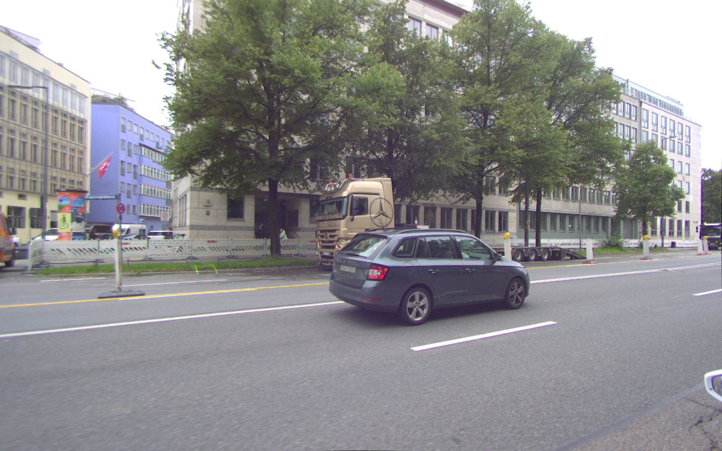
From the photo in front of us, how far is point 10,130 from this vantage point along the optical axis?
34.0 meters

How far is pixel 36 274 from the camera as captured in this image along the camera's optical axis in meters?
12.7

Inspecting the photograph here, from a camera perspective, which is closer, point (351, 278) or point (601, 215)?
point (351, 278)

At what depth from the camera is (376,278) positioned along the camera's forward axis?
5.30 metres

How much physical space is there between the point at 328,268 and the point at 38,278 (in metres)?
11.9

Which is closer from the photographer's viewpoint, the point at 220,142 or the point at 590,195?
the point at 220,142

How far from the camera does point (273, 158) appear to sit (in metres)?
16.5

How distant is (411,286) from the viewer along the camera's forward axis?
18.4 feet

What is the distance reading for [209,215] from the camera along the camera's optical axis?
76.7ft

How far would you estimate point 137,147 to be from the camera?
5448 cm

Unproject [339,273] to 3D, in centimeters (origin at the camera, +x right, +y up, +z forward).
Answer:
(-34, -59, 506)

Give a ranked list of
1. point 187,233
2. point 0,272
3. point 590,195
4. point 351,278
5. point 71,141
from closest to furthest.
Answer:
1. point 351,278
2. point 0,272
3. point 187,233
4. point 71,141
5. point 590,195

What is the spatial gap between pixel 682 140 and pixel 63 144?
88.4 m

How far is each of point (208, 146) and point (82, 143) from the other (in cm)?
3844

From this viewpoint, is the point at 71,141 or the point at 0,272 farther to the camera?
the point at 71,141

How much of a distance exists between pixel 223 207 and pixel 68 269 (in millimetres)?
10859

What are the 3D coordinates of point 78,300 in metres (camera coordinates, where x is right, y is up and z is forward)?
(-5.80, -1.42, 7.52)

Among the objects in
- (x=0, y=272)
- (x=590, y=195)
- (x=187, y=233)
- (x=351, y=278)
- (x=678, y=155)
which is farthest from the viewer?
(x=678, y=155)

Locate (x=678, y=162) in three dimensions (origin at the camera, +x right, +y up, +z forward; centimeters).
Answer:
(5150, 1028, 6058)

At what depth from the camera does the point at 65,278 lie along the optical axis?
1155 centimetres

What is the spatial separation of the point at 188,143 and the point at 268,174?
341 centimetres

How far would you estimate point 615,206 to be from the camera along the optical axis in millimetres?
44871

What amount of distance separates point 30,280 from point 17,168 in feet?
108
